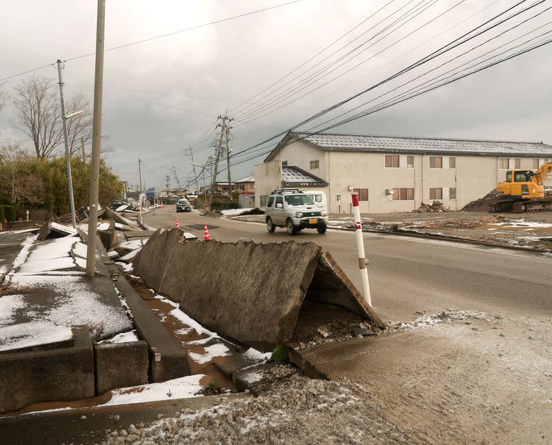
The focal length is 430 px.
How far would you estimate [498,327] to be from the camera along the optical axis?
15.5 ft

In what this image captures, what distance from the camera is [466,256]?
1055 centimetres

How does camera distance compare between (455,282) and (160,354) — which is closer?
(160,354)

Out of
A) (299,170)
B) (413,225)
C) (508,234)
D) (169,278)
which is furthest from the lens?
(299,170)

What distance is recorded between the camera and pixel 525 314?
5.40m

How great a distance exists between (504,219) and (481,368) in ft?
68.0

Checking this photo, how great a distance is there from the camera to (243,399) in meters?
3.29

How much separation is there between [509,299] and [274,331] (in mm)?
4020

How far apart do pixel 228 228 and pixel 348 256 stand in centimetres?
1359

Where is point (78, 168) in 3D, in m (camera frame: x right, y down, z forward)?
(-18.01, -4.90, 39.00)

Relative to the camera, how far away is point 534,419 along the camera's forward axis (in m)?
2.79

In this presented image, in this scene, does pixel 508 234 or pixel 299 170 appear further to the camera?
pixel 299 170

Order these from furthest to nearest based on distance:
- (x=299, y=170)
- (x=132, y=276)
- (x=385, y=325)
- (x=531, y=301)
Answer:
(x=299, y=170) → (x=132, y=276) → (x=531, y=301) → (x=385, y=325)

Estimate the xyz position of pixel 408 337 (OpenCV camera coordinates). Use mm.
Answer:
(1364, 1182, 4418)

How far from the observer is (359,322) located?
15.1 feet

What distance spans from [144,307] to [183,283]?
2.60ft

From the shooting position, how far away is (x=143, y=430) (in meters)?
2.80

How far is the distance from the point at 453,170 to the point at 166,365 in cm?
4440

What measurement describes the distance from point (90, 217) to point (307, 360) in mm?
5048

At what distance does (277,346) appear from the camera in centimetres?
404

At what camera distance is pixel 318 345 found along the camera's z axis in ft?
13.7

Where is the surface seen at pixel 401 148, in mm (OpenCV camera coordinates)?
(12096, -7092, 41125)

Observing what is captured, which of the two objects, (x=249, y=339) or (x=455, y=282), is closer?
(x=249, y=339)
